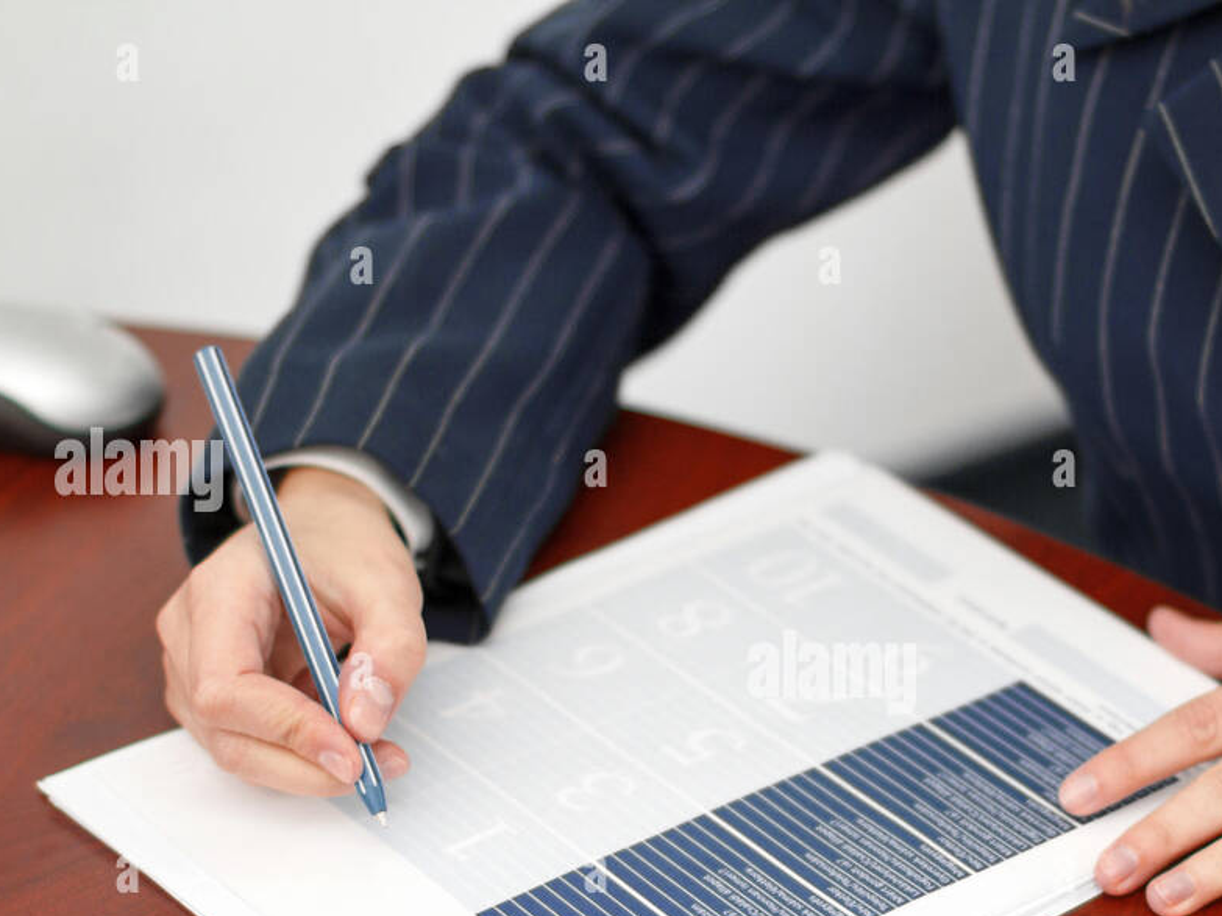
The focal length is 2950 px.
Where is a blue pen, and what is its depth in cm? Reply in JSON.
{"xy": [281, 554], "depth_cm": 81.1}
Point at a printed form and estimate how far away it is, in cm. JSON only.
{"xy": [674, 812], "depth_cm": 80.5}
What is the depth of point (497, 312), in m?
0.956
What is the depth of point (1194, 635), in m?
0.888
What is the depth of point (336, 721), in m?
0.797
